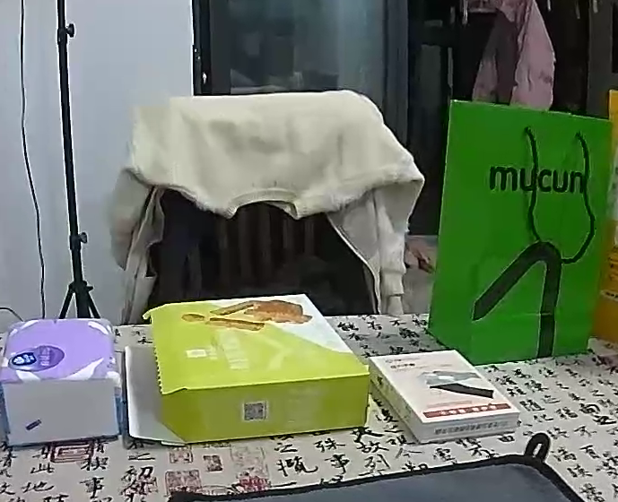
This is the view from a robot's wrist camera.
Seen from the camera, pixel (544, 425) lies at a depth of 0.6 m.
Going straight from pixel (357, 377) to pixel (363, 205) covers 1.0 m.
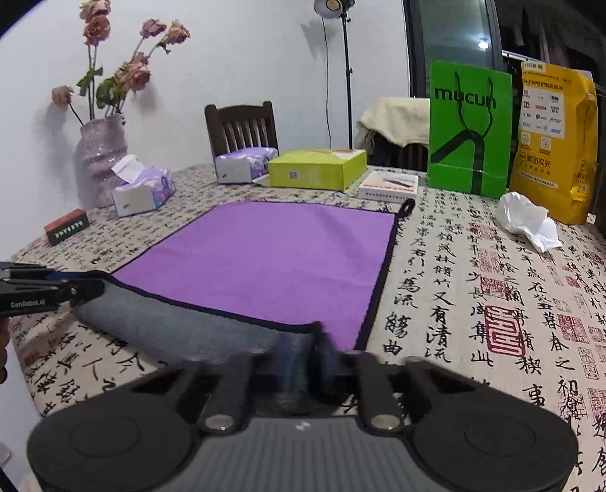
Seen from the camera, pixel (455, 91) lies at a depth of 0.4 m.
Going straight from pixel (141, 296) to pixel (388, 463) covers 0.2 m.
